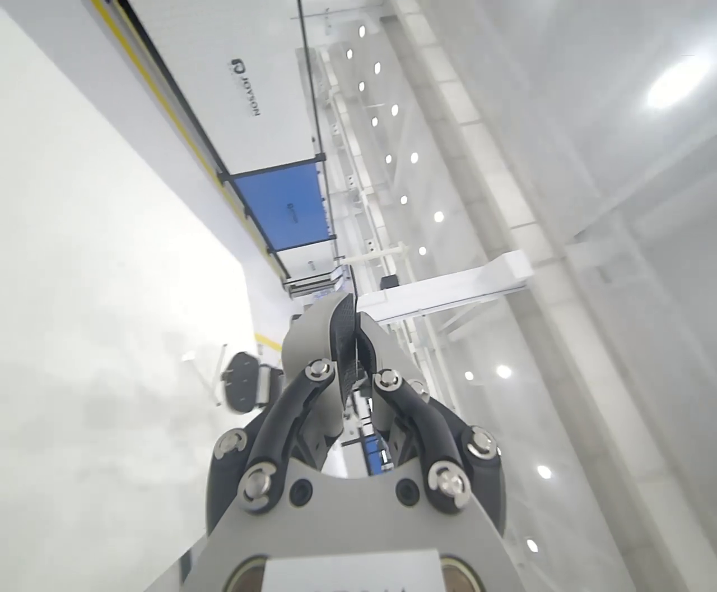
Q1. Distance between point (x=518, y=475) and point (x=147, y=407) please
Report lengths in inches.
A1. 204.4 inches.

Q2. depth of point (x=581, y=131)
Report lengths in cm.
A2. 268.0 centimeters.

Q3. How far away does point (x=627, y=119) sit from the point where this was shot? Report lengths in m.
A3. 2.273 meters.

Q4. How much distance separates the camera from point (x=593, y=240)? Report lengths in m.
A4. 2.726 meters.

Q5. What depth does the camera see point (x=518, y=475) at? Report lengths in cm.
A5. 393.5 centimeters.

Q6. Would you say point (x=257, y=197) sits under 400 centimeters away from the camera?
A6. Yes.

